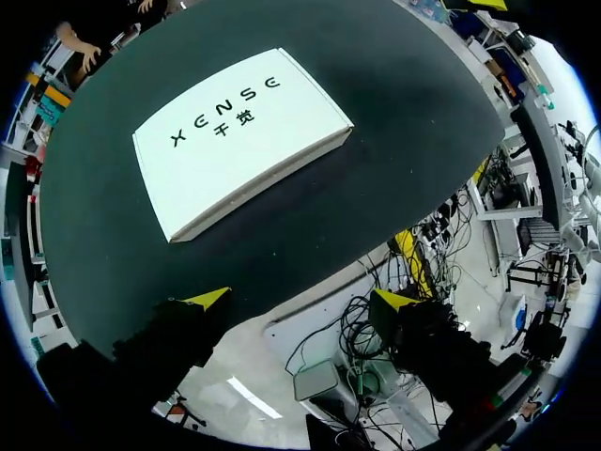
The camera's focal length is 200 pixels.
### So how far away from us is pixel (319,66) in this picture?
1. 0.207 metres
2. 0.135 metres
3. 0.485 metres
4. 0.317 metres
1.

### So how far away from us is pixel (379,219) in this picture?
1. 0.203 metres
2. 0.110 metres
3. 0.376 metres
1.

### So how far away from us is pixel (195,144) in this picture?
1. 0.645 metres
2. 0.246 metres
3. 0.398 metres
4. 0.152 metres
4.

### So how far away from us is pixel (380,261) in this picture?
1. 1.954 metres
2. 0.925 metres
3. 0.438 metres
2.

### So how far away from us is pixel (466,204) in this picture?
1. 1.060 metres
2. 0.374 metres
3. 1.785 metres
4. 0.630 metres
1.

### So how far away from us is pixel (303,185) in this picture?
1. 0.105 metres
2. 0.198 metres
2.

